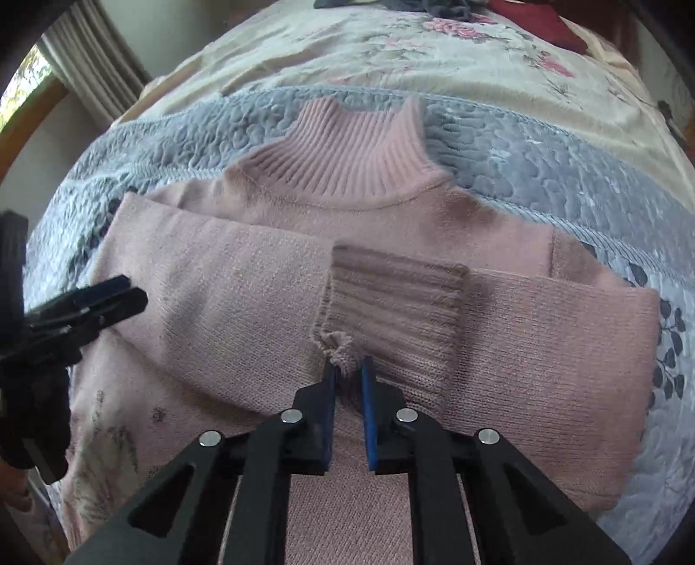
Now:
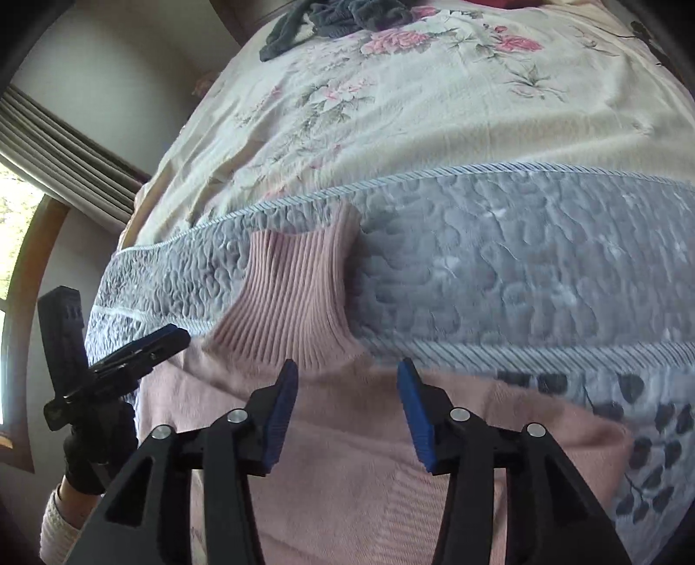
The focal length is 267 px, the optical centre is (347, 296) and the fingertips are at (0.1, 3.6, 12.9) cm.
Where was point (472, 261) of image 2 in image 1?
[520, 159]
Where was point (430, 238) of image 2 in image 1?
[484, 139]
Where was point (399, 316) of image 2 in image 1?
[461, 176]
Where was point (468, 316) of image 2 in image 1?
[520, 187]
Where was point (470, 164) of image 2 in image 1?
[514, 112]
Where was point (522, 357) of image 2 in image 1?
[563, 225]
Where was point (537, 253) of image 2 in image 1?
[566, 169]
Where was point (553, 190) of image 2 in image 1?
[573, 145]
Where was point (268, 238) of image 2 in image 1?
[328, 104]
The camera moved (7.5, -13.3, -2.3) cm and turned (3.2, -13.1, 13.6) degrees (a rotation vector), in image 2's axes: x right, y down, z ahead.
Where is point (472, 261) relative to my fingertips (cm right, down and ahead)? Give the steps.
Match in image 1: (520, 159)
Lens distortion: too large to triangulate
Depth by eye ≈ 18.1 cm
Right of the camera ≈ 9.2 cm
Down from the camera ≈ -2.5 cm
Offset = (right, down, depth) − fingertips = (9.2, -2.5, 18.1) − (0.1, 3.6, 12.9) = (9.1, -6.1, 5.2) cm
Between the fingers? no
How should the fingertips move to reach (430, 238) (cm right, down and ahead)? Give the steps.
Match in image 1: (484, 139)
Lens distortion: too large to triangulate
Depth by eye ≈ 20.8 cm
Right of the camera ≈ 6.8 cm
Down from the camera ≈ -4.7 cm
Offset = (right, down, depth) − fingertips = (6.8, -4.7, 20.8) − (0.1, 3.6, 12.9) = (6.7, -8.3, 7.9) cm
Between the fingers? no
